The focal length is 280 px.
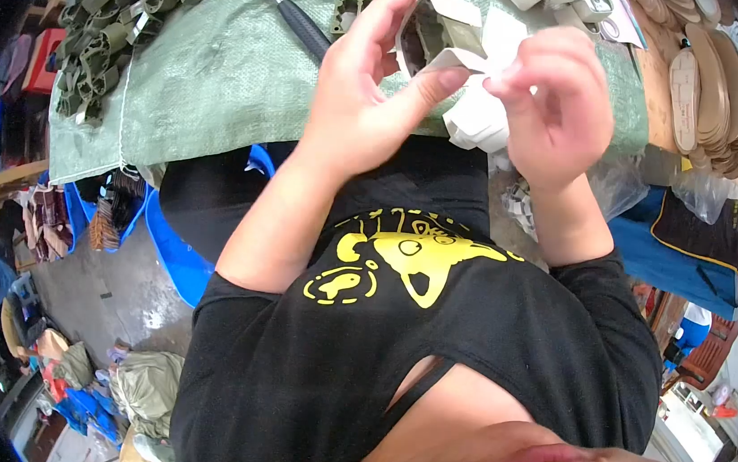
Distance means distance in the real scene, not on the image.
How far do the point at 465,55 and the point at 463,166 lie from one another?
334 mm

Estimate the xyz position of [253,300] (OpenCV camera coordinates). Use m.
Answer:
(-0.109, 0.064, 0.238)

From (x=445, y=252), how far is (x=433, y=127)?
0.479 feet

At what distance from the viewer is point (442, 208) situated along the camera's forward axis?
42.0 centimetres

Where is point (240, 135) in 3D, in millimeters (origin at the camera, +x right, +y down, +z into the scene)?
(-144, -106, 273)

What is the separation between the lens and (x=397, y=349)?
180 mm

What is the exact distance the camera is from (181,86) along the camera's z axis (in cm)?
24.0

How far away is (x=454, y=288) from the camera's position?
0.212 meters

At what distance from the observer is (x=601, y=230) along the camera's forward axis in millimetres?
235

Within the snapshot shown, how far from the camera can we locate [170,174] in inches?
17.46

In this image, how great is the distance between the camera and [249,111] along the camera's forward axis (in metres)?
0.259

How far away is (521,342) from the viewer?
16.6 centimetres

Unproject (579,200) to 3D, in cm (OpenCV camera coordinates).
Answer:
(19.3, -3.0, 20.0)

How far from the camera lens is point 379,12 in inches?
4.69
